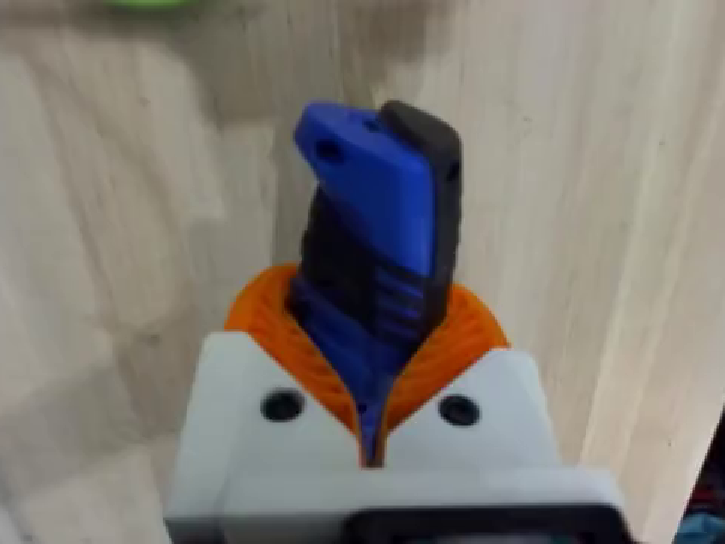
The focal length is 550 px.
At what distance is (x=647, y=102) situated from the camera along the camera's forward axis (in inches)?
12.49

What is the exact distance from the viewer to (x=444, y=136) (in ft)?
0.458

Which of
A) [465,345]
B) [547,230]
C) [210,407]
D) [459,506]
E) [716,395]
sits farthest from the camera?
[716,395]

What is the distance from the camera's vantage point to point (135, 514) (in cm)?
36.6

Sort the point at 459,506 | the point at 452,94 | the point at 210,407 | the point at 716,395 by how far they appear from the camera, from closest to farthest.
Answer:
the point at 459,506
the point at 210,407
the point at 452,94
the point at 716,395

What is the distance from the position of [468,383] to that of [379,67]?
18.0 cm

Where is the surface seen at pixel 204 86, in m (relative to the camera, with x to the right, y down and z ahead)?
(-0.073, -0.086, 0.252)

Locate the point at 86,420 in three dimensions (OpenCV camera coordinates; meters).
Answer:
(-0.161, 0.087, 0.320)

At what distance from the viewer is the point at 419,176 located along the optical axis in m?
0.159

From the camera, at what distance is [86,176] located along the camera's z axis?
0.256 m

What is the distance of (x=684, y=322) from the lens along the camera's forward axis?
16.25 inches

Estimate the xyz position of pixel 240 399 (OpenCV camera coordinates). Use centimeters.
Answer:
(-3.0, 3.2, 13.7)

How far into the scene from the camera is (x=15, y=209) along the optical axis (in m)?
0.255

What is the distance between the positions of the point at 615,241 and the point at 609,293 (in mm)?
41

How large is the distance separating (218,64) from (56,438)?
0.235m

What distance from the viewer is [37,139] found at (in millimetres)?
244

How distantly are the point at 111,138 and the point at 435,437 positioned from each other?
0.207 m

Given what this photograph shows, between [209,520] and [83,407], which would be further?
[83,407]

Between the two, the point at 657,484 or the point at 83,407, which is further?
the point at 657,484

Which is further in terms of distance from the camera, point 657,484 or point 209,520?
point 657,484

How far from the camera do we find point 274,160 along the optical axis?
0.276 m

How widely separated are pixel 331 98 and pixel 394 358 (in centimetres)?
15.2

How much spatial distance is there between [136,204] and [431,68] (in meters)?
0.161
